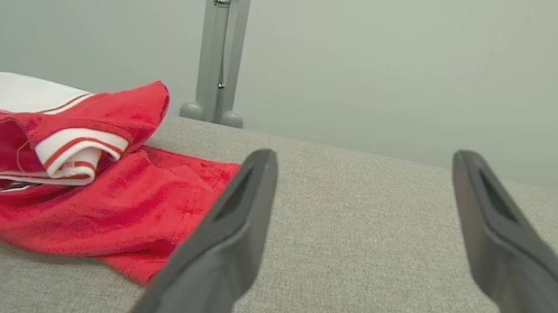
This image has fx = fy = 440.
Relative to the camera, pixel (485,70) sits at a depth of 68.3 centimetres.
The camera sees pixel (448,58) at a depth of 68.2 centimetres.
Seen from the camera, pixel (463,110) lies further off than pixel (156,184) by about 42.2 centimetres.
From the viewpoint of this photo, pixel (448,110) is 72.2 centimetres away.
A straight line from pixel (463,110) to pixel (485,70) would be 7.6 centimetres long.
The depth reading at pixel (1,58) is 74.2 centimetres.
